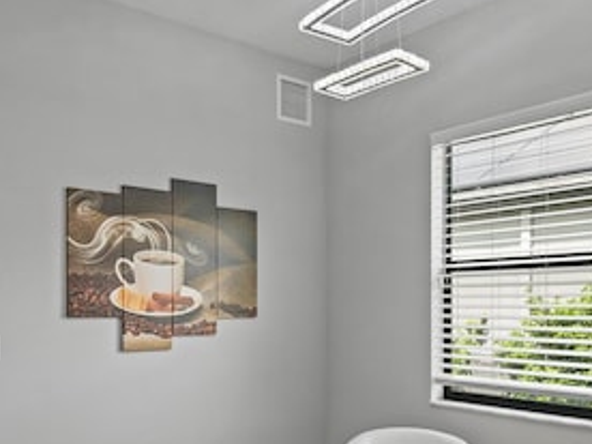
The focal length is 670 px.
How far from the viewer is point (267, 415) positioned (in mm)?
4044

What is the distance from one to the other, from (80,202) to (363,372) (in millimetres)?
1993

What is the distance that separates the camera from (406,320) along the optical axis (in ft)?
12.7

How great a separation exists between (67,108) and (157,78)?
0.58 meters

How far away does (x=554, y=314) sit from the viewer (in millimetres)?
3295

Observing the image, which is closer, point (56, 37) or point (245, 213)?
point (56, 37)

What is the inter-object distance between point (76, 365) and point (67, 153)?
3.52 feet

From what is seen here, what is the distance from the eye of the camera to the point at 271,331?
13.5ft

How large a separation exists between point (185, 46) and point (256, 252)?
125 cm

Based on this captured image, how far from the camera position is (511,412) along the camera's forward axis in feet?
10.9

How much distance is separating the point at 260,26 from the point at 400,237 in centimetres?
145

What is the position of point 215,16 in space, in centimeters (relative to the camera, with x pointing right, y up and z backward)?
(-45, 112, -382)

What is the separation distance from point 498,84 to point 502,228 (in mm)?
735

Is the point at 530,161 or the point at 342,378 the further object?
the point at 342,378

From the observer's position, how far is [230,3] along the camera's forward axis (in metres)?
3.67

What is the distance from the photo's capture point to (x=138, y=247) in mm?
3542

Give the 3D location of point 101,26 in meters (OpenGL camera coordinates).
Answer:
(-1.02, 1.00, -3.57)

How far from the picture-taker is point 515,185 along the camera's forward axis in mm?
3557

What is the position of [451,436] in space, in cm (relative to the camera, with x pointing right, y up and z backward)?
(81, -113, -344)

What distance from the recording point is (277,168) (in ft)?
14.0
